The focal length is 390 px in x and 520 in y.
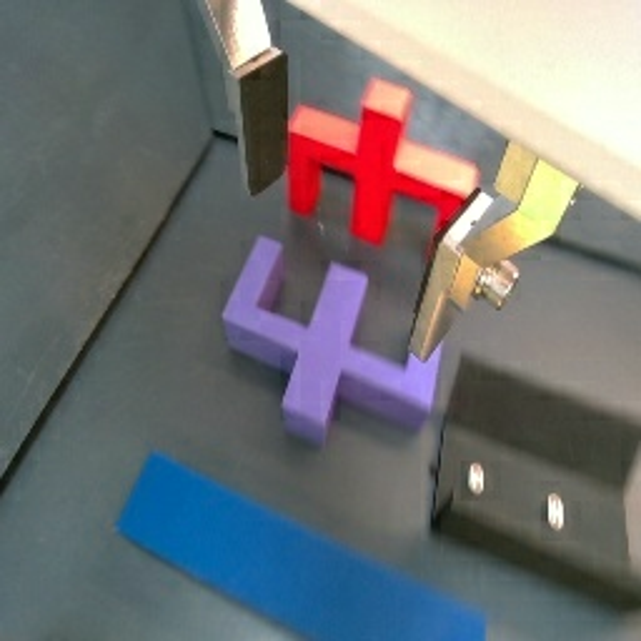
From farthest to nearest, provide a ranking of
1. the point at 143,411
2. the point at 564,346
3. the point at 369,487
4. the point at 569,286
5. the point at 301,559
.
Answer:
the point at 569,286 → the point at 564,346 → the point at 143,411 → the point at 369,487 → the point at 301,559

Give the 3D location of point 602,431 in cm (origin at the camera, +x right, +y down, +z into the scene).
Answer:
(19.0, 5.3, 25.4)

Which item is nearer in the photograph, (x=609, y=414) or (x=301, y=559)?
(x=301, y=559)

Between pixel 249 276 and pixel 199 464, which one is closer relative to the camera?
pixel 199 464

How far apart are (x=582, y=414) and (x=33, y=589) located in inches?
13.96

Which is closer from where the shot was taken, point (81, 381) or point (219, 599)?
point (219, 599)

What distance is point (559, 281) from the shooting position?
34.7cm

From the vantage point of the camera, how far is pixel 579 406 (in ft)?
0.84

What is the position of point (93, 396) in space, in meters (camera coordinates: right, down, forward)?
(-0.164, 0.041, 0.291)

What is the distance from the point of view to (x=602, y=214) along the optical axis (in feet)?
1.16

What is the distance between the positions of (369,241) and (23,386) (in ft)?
0.94

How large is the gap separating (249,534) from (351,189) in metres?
0.27

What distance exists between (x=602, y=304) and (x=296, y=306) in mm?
264

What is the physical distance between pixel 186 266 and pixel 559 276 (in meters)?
0.34

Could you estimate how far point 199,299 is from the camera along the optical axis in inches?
13.12

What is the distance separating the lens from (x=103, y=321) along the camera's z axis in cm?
32.1

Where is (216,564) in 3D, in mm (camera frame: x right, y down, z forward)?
(-52, 97, 209)

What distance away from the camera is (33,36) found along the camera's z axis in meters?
0.30

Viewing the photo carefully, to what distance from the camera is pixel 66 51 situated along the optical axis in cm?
31.5

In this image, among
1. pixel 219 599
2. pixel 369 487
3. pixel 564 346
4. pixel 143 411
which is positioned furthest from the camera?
pixel 564 346

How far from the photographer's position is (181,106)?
39.5 centimetres

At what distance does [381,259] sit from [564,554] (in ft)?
0.70

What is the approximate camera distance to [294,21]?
385 mm
